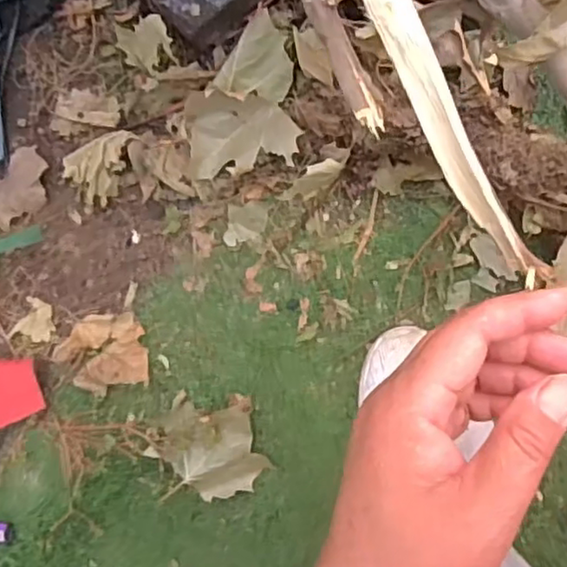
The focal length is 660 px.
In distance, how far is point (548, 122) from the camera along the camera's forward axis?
0.618 meters

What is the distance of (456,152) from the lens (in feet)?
1.516

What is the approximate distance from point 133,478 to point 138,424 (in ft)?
0.205

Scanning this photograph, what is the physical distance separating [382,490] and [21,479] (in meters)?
0.588

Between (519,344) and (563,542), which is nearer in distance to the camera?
(519,344)

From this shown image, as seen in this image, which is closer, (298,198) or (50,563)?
(298,198)

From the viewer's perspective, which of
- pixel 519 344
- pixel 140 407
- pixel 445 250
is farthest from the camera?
pixel 140 407

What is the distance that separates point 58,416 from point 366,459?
537 millimetres

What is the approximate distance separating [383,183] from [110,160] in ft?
0.918

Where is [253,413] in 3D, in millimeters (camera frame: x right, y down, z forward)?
(-27, 133, 710)

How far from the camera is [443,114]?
44.0cm

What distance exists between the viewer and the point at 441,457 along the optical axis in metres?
0.239

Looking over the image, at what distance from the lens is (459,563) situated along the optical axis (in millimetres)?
222

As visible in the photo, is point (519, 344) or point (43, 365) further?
point (43, 365)

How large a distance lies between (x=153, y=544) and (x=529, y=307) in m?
0.631

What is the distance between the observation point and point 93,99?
2.339 ft

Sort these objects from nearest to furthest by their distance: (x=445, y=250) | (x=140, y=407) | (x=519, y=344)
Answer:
(x=519, y=344), (x=445, y=250), (x=140, y=407)

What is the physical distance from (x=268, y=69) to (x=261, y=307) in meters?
0.240

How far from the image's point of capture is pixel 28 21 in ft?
2.330

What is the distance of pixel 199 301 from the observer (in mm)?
702

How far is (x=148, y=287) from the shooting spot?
712 millimetres

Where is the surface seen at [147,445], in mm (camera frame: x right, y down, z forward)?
(-130, 159, 696)

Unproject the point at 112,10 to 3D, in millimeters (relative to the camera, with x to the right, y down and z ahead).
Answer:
(-173, -281, 692)
